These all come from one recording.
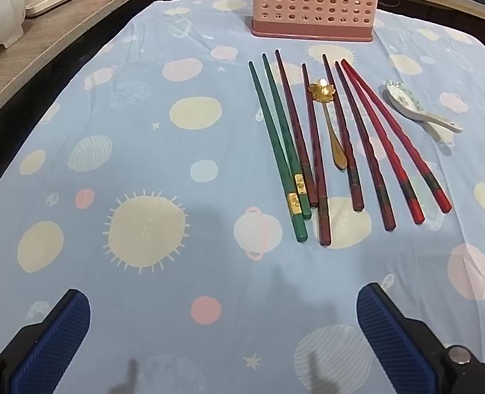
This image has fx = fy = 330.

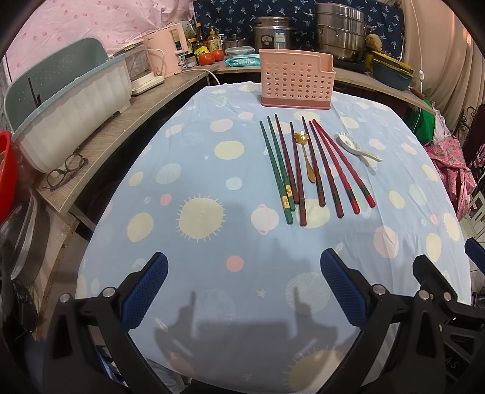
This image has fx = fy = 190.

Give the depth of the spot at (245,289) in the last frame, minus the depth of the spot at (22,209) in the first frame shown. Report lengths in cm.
-7.2 cm

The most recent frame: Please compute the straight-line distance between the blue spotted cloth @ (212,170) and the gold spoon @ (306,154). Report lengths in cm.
16.0 cm

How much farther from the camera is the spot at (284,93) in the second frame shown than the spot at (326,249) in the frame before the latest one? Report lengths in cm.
17.5 cm

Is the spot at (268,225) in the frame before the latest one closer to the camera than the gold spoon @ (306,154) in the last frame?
Yes

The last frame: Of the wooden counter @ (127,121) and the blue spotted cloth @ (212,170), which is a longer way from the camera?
The wooden counter

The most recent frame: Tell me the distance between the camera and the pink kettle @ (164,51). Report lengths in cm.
56.1 cm

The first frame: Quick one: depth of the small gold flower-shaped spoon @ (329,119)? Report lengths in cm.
31.0 cm

